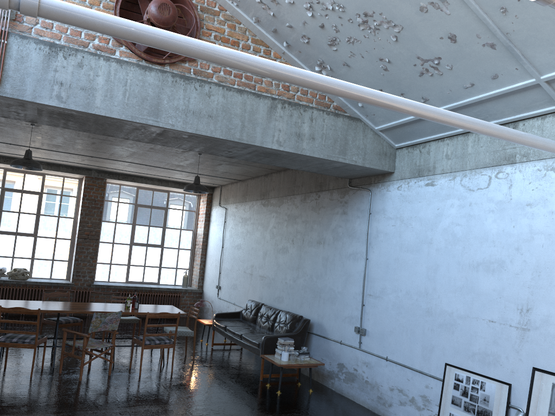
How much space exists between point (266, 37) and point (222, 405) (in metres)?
4.89

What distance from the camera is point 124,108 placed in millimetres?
5351

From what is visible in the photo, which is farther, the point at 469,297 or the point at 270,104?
the point at 270,104

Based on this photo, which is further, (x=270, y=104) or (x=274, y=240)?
(x=274, y=240)

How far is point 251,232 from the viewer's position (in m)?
11.5

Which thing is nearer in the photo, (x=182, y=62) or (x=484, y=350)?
(x=484, y=350)

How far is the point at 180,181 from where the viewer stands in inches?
546

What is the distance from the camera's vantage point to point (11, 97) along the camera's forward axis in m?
4.87

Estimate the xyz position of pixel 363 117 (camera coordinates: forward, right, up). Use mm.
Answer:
(6719, 1201, 1261)

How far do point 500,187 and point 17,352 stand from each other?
8046 mm

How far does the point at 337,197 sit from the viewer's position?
27.2 feet

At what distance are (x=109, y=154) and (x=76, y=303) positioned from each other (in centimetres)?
339

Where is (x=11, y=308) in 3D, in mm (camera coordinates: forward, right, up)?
(6960, -3850, -1456)

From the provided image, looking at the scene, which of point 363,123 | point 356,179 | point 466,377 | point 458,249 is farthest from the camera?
point 356,179

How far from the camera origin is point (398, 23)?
4.87 meters

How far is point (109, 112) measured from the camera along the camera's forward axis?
5272mm

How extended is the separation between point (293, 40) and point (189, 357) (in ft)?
19.9

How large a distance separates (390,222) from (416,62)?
250 centimetres

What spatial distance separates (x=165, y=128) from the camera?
5589mm

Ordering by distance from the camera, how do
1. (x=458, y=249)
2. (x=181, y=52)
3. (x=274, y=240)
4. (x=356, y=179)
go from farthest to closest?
(x=274, y=240) > (x=356, y=179) > (x=458, y=249) > (x=181, y=52)

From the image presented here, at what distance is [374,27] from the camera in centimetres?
508

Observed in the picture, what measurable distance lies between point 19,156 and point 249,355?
748 cm

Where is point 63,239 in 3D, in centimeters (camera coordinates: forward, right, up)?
(1334, -593, -88)
